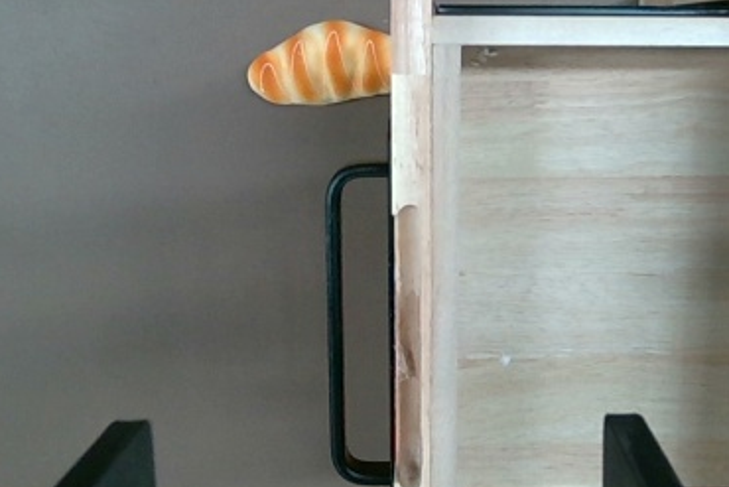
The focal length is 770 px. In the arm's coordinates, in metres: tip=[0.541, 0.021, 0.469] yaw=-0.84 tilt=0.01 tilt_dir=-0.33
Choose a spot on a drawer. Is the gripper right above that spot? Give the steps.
Drawer: pixel (639, 259)
Where the gripper would land: (394, 212)
Gap right in the image ≈ 0.134 m
Gap up in the image ≈ -0.053 m
Image right, in the arm's axes = (cos(yaw), sin(yaw)) = (cos(-0.84), sin(-0.84)) = (0.667, -0.745)
Image up, in the arm's axes = (-sin(yaw), cos(yaw)) = (0.745, 0.667)
Move = gap right · image right + gap up · image up = 0.134 · (0.667, -0.745) + (-0.053) · (0.745, 0.667) = (0.050, -0.135) m
New position = tip + move = (0.541, 0.021) + (0.050, -0.135) = (0.591, -0.114) m
Length of the move = √(0.050² + (-0.135)²) = 0.144 m
Lined up (within 0.02 m)? 0.144 ≥ 0.02, so no
